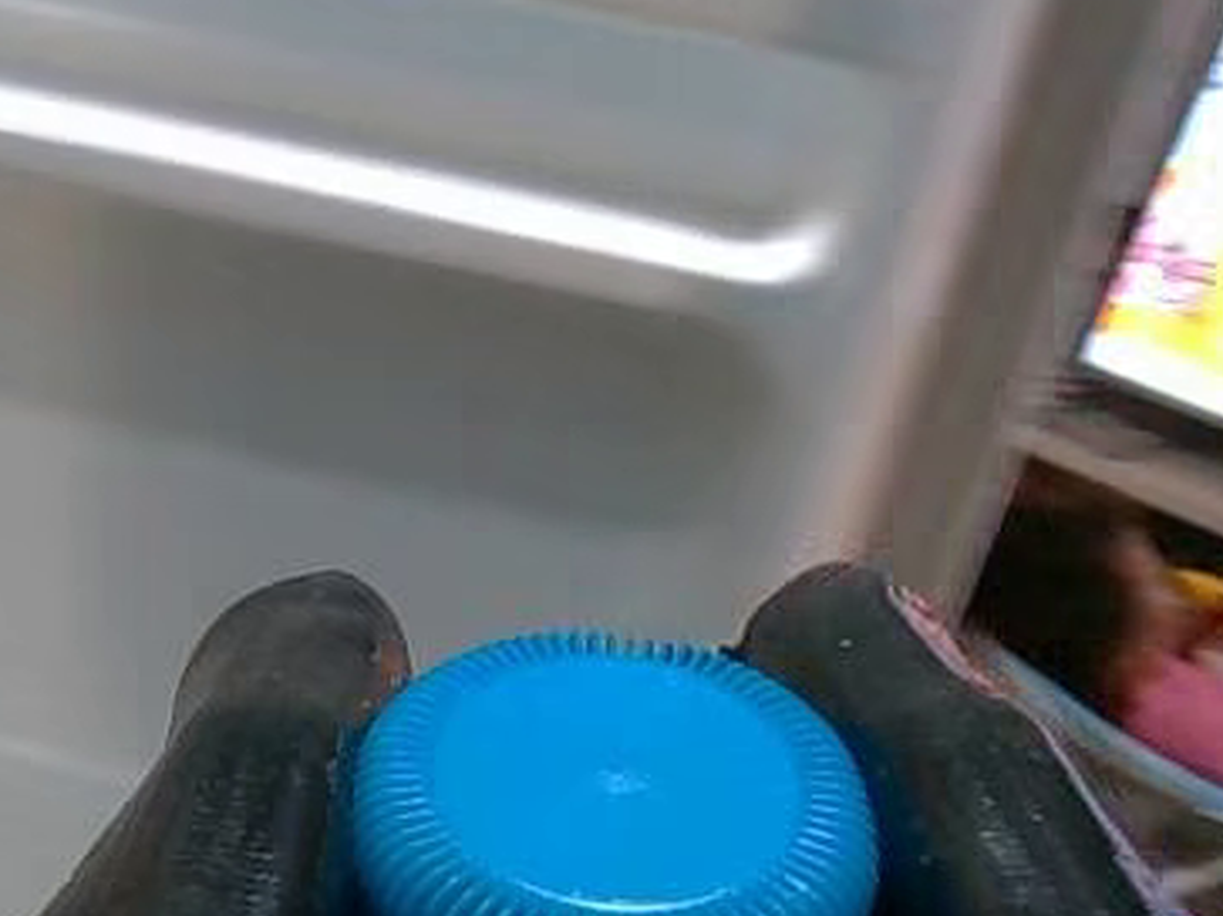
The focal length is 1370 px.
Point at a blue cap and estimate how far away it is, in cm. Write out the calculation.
Position in the image: (614, 836)
Endpoints: (365, 905), (870, 905)
Apparent span = 870 - 365 = 505 px
Actual span ≈ 2.6 cm
Depth = focal length · actual span / apparent span = 1370 · 2.6 / 505 = 7.1 cm
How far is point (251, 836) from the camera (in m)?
0.066
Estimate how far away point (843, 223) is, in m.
0.248
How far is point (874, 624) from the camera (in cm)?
8.8
